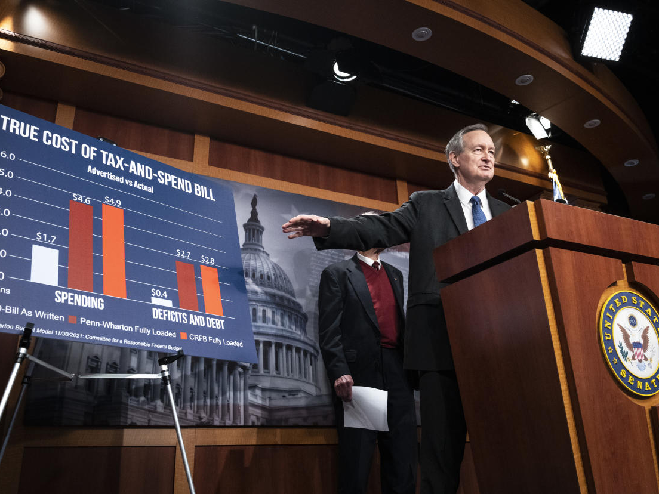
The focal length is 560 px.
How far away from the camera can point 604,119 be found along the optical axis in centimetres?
378

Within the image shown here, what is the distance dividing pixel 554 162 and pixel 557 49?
1.57 metres

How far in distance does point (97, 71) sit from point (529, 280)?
2629 mm

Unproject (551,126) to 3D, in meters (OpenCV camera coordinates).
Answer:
(1.79, -0.97, 4.48)

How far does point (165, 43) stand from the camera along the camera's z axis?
3.27 meters

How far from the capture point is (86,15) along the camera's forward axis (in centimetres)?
312

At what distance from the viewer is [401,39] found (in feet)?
9.81

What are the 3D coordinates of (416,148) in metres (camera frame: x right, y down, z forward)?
(0.60, -0.69, 3.89)

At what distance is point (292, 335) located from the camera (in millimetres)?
3188

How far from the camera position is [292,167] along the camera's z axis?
3769 mm

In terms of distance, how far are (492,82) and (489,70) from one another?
0.14 metres

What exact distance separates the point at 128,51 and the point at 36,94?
0.55m

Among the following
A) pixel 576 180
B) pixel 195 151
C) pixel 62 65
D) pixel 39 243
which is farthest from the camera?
pixel 576 180

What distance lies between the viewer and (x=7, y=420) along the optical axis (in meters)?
2.40

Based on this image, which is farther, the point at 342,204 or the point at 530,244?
the point at 342,204

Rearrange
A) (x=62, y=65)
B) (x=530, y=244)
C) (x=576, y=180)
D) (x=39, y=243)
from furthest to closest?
(x=576, y=180)
(x=62, y=65)
(x=39, y=243)
(x=530, y=244)

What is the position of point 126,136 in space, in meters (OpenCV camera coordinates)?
(-1.18, -0.64, 3.31)

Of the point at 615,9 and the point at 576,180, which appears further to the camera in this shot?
the point at 576,180

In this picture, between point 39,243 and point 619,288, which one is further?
point 39,243

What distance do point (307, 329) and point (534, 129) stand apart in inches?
89.0

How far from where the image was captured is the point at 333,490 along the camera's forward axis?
3002mm

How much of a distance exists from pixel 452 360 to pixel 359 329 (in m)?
1.25

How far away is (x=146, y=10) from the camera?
3.24 metres
